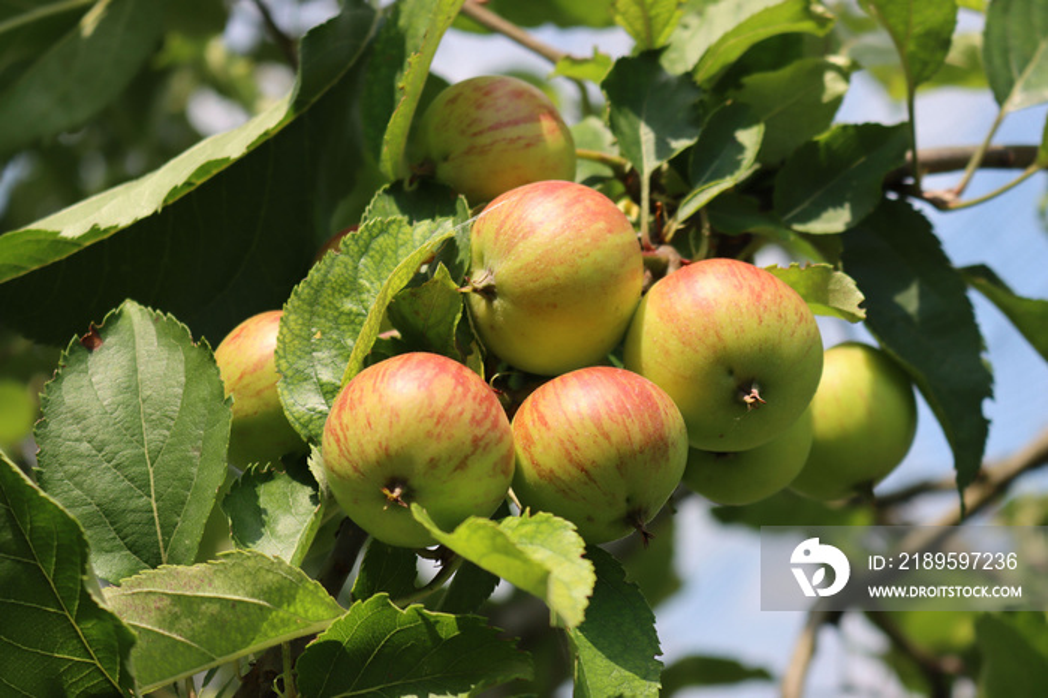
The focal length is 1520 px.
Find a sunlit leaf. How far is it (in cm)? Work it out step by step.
Pixel: (135, 439)
Endpoints: (132, 301), (138, 571)
Apparent size = sqrt((138 - 132)^2 + (571 - 301)^2) = 270 px
Physical size ≈ 7.2 cm
Depth = focal length * physical size / apparent size = 1520 * 7.2 / 270 = 40.5 cm
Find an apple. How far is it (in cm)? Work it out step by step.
Pixel: (416, 447)
Endpoints: (325, 474), (508, 420)
Apparent size = sqrt((508 - 325)^2 + (474 - 420)^2) = 191 px
Physical size ≈ 4.6 cm
Depth = focal length * physical size / apparent size = 1520 * 4.6 / 191 = 36.6 cm
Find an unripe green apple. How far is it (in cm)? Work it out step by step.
Pixel: (728, 351)
Endpoints: (657, 282), (797, 418)
Apparent size = sqrt((797 - 657)^2 + (418 - 282)^2) = 195 px
Physical size ≈ 5.3 cm
Depth = focal length * physical size / apparent size = 1520 * 5.3 / 195 = 41.3 cm
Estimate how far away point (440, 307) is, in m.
0.400
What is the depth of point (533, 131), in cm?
46.2
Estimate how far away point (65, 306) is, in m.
0.466
